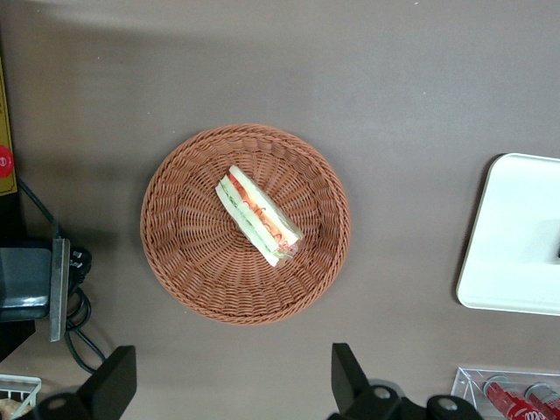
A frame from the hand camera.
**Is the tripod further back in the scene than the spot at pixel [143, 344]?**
no tripod in view

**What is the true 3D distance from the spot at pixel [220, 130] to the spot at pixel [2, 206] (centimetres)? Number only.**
32.1

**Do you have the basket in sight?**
yes

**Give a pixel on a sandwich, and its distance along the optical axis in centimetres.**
[260, 215], 42.5 cm

